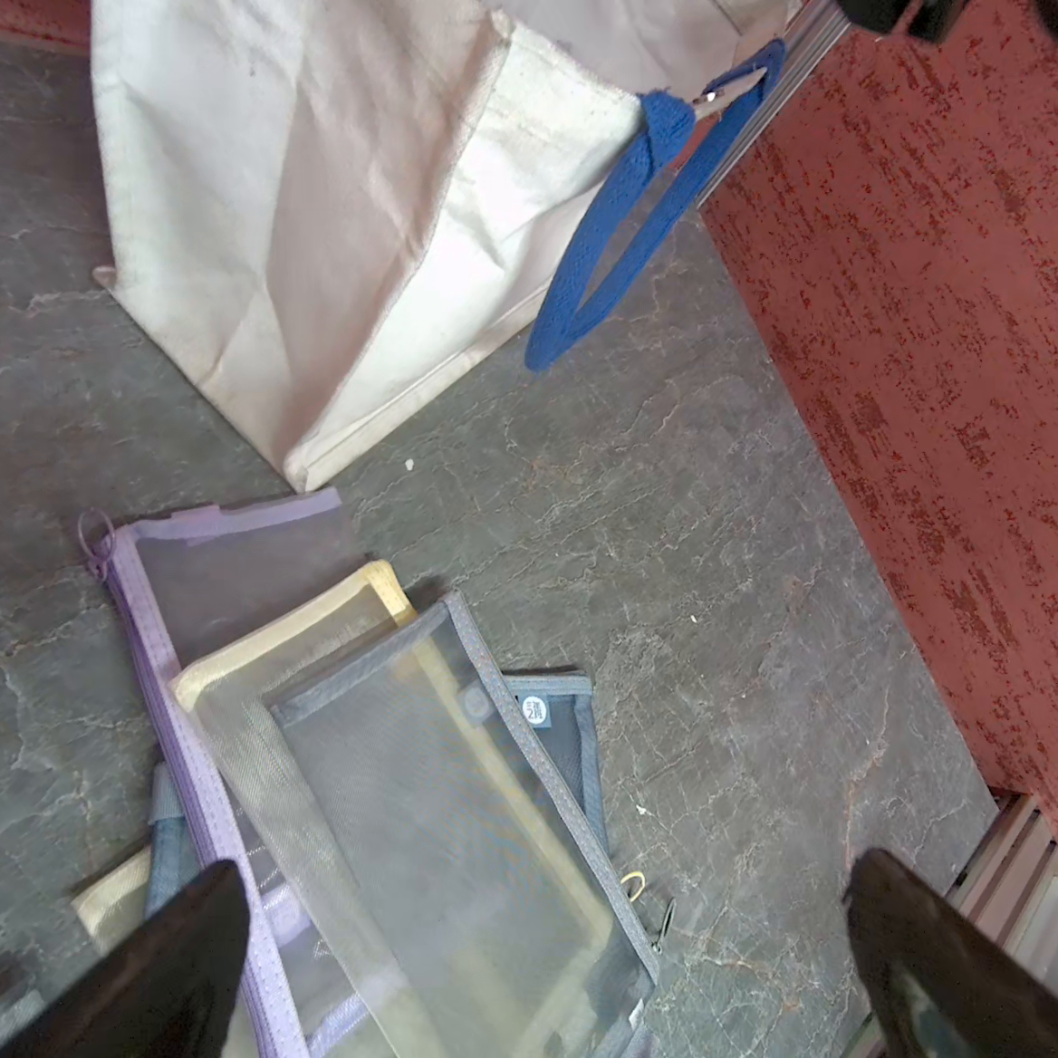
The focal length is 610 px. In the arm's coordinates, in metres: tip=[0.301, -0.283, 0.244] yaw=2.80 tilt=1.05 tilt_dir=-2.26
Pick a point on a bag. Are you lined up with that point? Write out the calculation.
Bag: at (300, 235)
Where the gripper would land if it went straight down: (293, 882)
Offset right in the image ≈ -0.059 m
Offset up in the image ≈ 0.228 m
Image right, in the arm's axes = (cos(yaw), sin(yaw)) = (cos(2.80), sin(2.80)) = (-0.942, 0.335)
Image up, in the arm's axes = (-sin(yaw), cos(yaw)) = (-0.335, -0.942)
Move = offset right × image right + offset up × image up = -0.059 × (-0.942, 0.335) + 0.228 × (-0.335, -0.942) = (-0.021, -0.235) m
Goal = tip + move = (0.301, -0.283) + (-0.021, -0.235) = (0.280, -0.518) m
Distance to move = √((-0.021)² + (-0.235)²) = 0.236 m
Lined up (within 0.02 m)? 0.236 ≥ 0.02, so no
